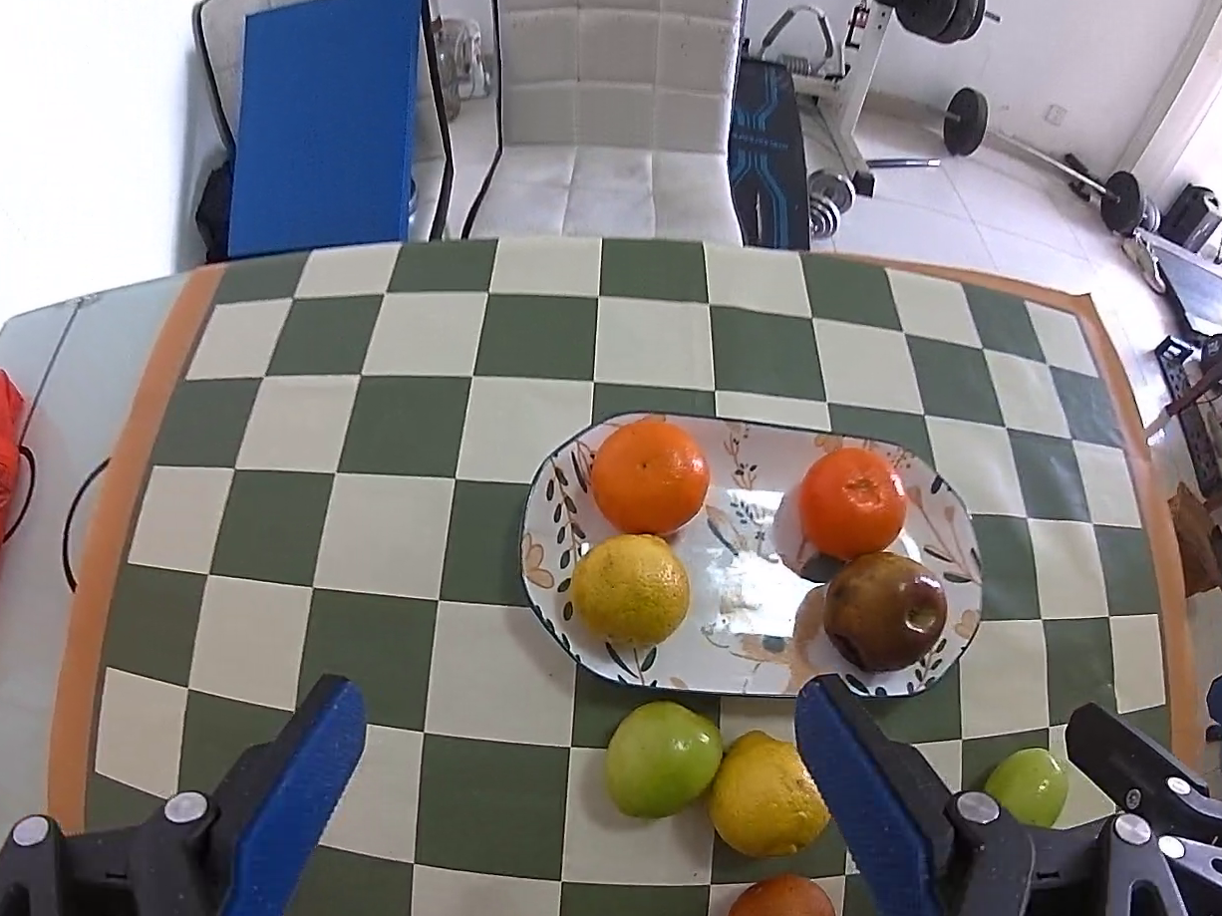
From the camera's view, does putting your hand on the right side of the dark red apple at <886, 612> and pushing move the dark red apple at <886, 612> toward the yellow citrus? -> Yes
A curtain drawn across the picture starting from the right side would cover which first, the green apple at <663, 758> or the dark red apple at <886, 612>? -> The dark red apple
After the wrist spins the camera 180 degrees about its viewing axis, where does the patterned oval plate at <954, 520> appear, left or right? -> Left
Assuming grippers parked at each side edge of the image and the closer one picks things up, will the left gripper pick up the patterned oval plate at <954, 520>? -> No
